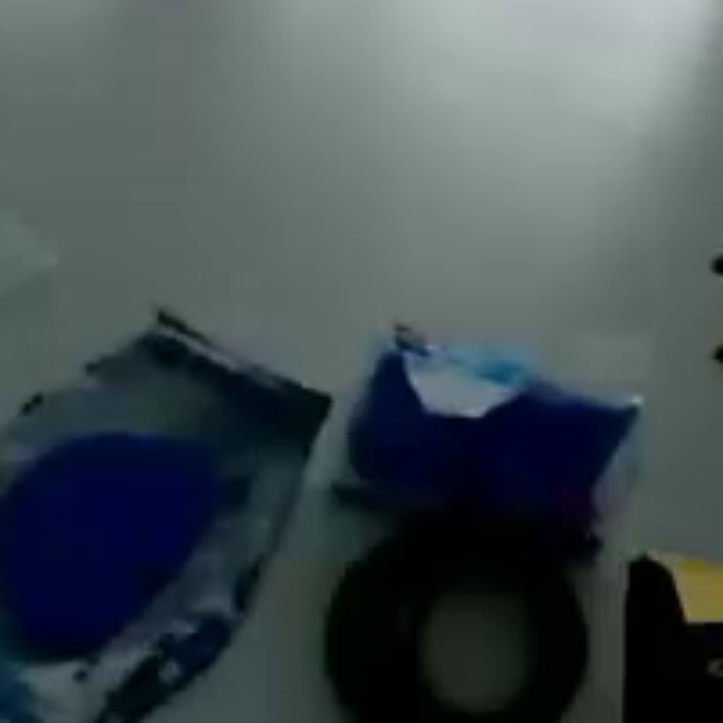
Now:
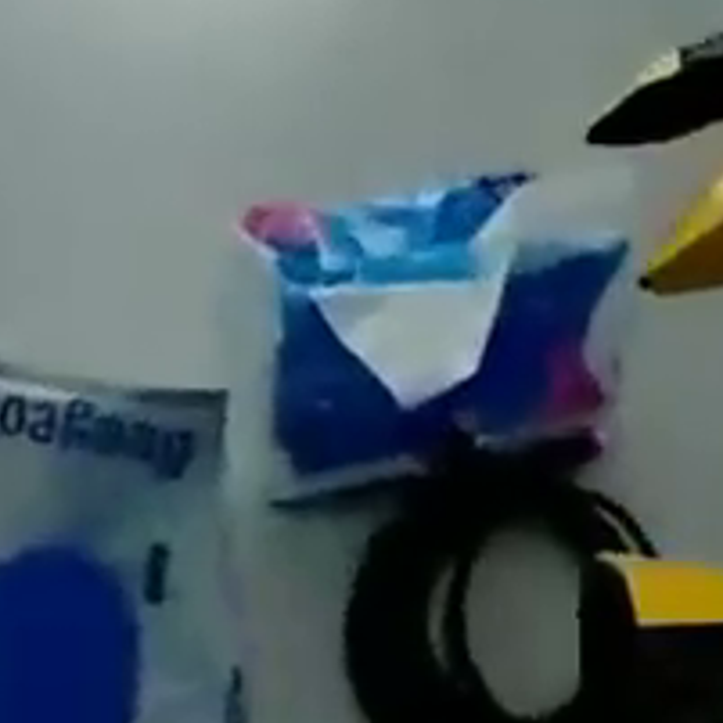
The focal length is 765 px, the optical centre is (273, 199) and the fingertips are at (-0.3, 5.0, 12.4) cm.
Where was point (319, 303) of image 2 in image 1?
[405, 362]
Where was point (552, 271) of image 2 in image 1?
[569, 410]
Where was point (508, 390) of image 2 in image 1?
[527, 475]
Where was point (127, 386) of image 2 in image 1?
[277, 375]
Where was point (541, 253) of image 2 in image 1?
[564, 396]
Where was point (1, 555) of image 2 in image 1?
[153, 434]
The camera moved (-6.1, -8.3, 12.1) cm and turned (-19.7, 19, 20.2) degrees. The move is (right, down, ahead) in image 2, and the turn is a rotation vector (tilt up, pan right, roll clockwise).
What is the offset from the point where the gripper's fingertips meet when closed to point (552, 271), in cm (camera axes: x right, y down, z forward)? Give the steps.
In image 1: (569, 410)
Lens distortion: too large to triangulate
Depth ≈ 24.1 cm
Right of the camera ≈ 9.2 cm
Down from the camera ≈ 2.4 cm
Offset = (right, down, depth) - fingertips = (9.2, 2.4, 24.1) - (-0.3, 5.0, 12.4) = (9.5, -2.6, 11.7) cm
Would closing now pinch that exact spot? no
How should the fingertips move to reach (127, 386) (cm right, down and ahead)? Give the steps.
In image 1: (277, 375)
Lens distortion: small
With the camera's turn undone = (277, 375) rotated by (19.7, -19, -20.2) degrees = (36, 147)
Shift in y = 147 - 386 = -239 px
Pixels from centre = 147 - 199 = -52 px
Depth = (focal length * move down - pixels from centre * move ahead) / shift = (765 * (-8.3) - (-52) * 12.1) / (-239) = (-6349.5 - (-629.2)) / (-239) = -5720.3 / (-239) = 23.9 cm
Right of the camera ≈ -4.7 cm
Down from the camera ≈ 6.0 cm
Offset = (right, down, depth) - fingertips = (-4.7, 6.0, 23.9) - (-0.3, 5.0, 12.4) = (-4.4, 1.0, 11.5) cm
Would closing now pinch that exact spot? no
